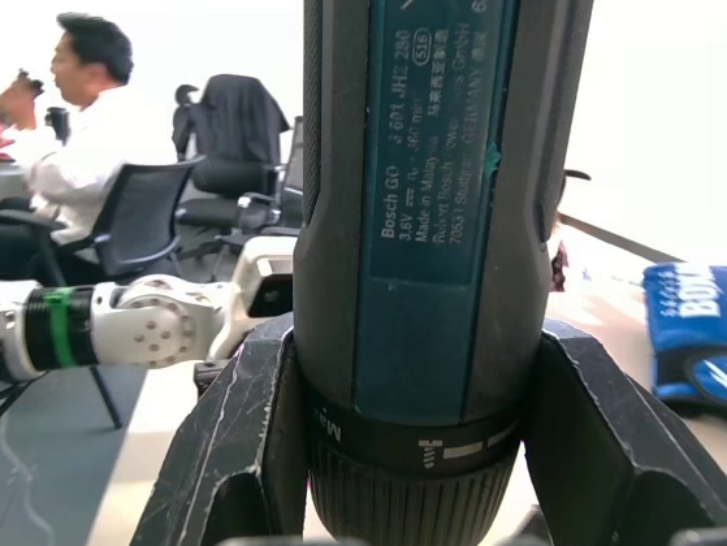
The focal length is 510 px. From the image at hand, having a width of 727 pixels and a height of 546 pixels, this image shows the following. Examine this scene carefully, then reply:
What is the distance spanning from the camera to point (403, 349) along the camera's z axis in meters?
0.07

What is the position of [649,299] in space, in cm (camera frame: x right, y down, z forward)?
(37.4, 3.5, 65.1)

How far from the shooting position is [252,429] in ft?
0.20

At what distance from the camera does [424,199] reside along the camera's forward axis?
6.0cm

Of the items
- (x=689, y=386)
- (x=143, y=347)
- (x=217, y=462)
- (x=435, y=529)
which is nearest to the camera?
(x=217, y=462)

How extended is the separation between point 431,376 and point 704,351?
606mm

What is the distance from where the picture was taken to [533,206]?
62 mm

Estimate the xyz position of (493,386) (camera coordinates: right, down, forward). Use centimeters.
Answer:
(1.8, 1.6, 7.0)

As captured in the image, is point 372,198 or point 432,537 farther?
point 432,537

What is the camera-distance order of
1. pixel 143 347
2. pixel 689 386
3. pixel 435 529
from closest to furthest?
pixel 435 529 < pixel 143 347 < pixel 689 386

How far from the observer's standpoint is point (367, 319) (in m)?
0.07

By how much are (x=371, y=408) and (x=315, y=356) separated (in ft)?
0.04

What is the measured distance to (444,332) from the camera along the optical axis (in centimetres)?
6.5

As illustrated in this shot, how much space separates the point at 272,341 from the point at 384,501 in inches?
1.17

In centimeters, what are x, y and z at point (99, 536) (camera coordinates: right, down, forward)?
(-16.3, 16.2, 31.5)

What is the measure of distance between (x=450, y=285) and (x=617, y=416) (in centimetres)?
2.5

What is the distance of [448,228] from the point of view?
0.06 m

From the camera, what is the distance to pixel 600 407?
0.06 meters

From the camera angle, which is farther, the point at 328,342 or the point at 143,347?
the point at 143,347

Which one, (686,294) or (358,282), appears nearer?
(358,282)

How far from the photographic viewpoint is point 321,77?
6.1 centimetres

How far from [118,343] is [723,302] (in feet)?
2.13

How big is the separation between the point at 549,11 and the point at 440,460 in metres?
0.06
